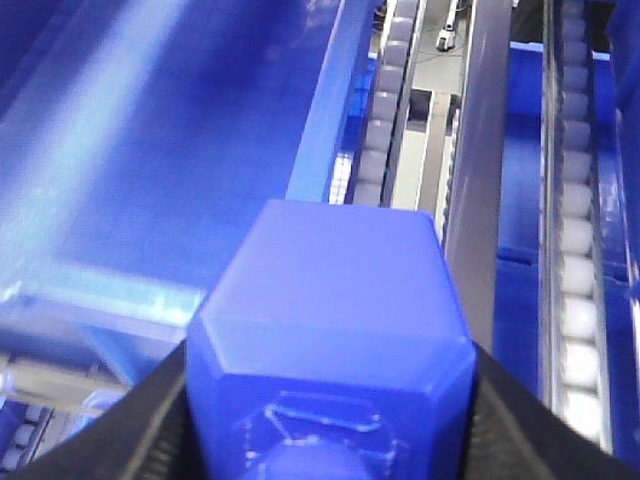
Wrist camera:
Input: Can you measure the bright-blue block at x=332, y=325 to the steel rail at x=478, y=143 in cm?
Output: About 41.4 cm
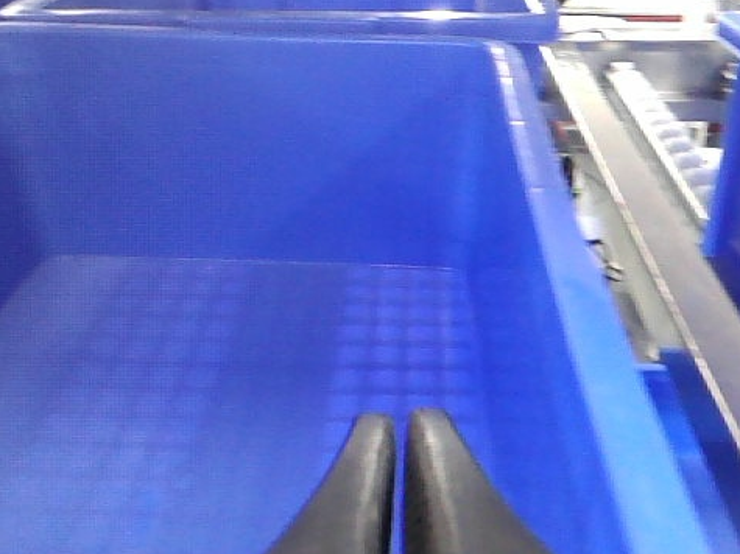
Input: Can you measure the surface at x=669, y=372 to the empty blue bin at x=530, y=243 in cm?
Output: About 16.0 cm
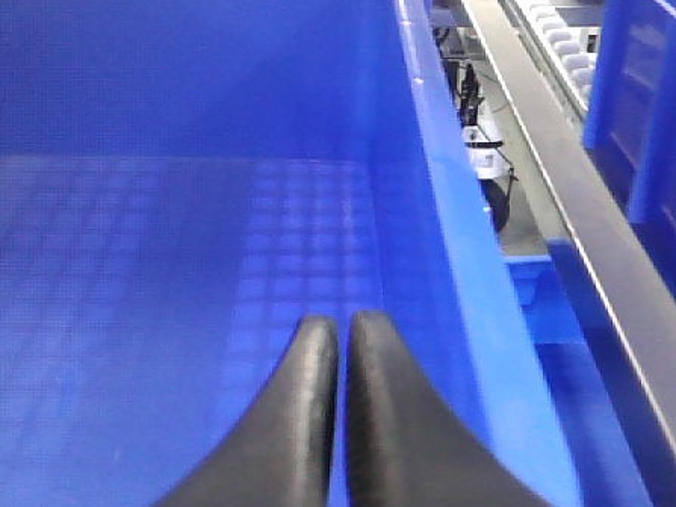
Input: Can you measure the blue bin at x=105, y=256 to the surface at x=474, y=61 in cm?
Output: About 36.2 cm
